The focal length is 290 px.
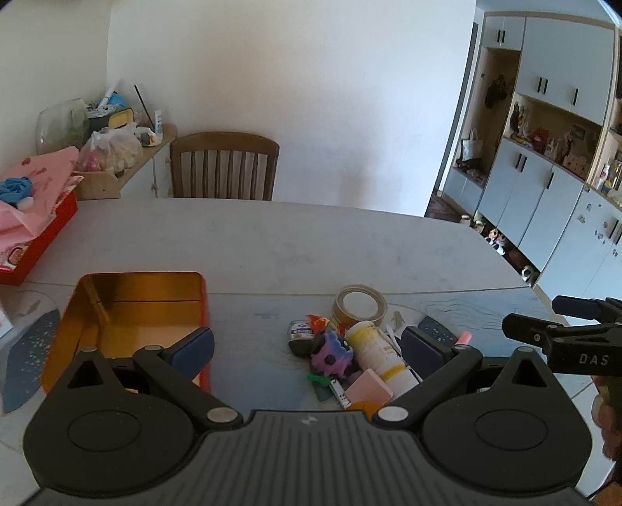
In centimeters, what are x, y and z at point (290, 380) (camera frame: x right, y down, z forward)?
(-2.0, 14.0, 31.6)

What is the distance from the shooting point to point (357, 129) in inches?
47.20

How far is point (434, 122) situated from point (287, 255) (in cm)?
116.1

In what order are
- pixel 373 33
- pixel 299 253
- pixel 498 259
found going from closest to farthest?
1. pixel 299 253
2. pixel 498 259
3. pixel 373 33

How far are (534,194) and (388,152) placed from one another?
4.924ft

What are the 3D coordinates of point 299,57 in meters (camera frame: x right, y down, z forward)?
(-0.033, -0.808, 0.968)

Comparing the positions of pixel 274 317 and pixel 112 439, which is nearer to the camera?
pixel 112 439

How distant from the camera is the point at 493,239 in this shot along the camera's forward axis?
2337mm

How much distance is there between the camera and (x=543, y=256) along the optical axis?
1.71 m

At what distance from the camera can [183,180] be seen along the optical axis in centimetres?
112.9

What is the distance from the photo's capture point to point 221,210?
0.60m

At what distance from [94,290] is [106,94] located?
3.049ft

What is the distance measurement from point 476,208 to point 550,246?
0.98m

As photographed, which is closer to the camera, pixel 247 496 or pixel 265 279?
pixel 247 496

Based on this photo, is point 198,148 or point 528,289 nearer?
point 528,289

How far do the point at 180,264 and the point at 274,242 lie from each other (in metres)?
0.18

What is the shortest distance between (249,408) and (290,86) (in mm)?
1152

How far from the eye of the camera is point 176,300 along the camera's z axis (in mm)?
368

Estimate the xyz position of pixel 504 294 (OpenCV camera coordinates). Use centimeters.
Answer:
(41.1, 7.3, 50.6)

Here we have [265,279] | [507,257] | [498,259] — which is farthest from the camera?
[507,257]

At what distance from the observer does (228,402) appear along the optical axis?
28.0 centimetres

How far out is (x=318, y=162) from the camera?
1.27 metres

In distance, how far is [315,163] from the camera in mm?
1272
